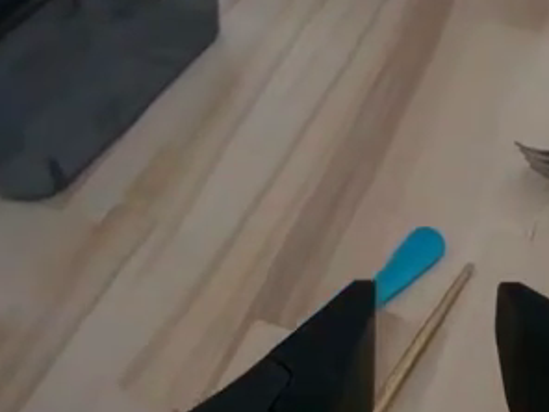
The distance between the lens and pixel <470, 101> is 361 millimeters.
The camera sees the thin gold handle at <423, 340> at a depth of 270 millimeters.
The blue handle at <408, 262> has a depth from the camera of 294 millimeters.
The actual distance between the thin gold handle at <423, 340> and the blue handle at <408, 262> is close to 42 millimeters.
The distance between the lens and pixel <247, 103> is 373 millimeters.
